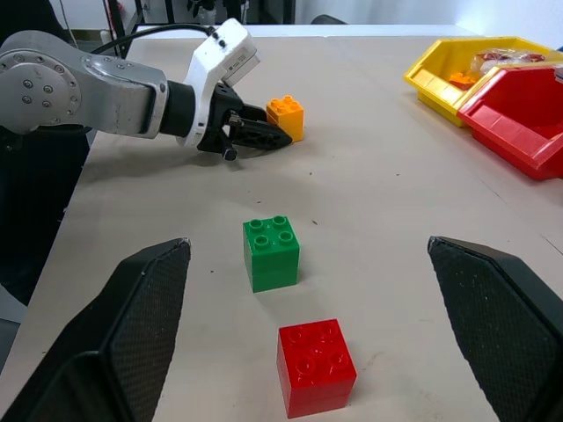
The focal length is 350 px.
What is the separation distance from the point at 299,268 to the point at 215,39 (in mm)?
206

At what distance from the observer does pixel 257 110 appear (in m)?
0.36

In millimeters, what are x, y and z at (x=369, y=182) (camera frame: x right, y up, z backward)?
(87, 27, -332)

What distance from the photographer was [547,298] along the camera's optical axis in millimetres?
65

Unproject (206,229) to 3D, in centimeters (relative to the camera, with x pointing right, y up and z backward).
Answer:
(-5.6, -1.5, -27.3)

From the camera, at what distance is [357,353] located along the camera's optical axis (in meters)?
0.20

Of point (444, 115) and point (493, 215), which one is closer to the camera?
point (493, 215)

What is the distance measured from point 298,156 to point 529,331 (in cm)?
30.8

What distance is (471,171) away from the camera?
356mm

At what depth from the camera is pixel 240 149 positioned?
0.37m

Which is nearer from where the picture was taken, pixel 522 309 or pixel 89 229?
pixel 522 309

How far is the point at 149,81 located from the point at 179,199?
98mm

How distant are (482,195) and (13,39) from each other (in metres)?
0.40

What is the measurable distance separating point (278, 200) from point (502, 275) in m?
0.24

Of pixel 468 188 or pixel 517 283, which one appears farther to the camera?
pixel 468 188

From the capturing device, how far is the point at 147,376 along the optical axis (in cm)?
6.9

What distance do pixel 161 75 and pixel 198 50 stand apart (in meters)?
0.04

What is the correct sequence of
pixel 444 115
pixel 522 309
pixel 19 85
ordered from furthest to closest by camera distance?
pixel 444 115 → pixel 19 85 → pixel 522 309

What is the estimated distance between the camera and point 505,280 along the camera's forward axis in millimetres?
71

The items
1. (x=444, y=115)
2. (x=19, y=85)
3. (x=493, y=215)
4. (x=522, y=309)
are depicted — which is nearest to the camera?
(x=522, y=309)

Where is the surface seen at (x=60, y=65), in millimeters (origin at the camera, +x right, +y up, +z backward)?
(-150, 100, -237)

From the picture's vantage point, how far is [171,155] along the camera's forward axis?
352mm

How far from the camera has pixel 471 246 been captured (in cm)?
8.5
